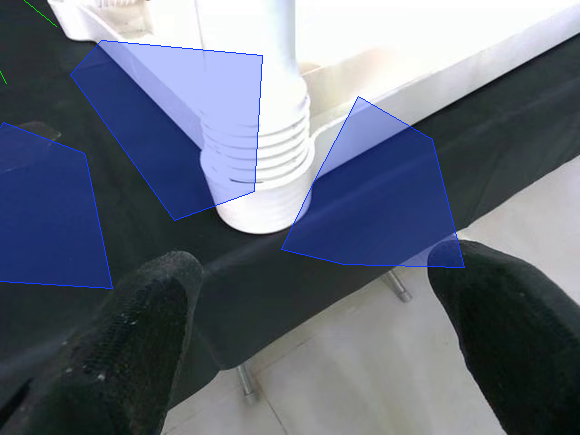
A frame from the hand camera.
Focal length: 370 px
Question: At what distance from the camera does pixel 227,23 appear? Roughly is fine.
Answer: Close to 14 centimeters.

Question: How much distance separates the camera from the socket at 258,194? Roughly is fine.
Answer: 19 centimeters from the camera.

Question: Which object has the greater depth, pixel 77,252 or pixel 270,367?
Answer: I think pixel 270,367.

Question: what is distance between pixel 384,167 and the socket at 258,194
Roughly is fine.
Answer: Around 10 centimeters, point to point.

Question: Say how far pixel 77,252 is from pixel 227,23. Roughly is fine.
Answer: Looks like 16 centimeters.

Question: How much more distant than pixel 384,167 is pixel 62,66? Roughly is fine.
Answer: Estimated 12 centimeters.

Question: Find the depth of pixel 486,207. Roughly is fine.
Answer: Roughly 35 centimeters.

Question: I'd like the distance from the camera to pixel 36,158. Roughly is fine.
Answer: 27 centimeters from the camera.

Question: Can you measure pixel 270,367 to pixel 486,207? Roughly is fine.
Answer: About 71 centimeters, straight-line.

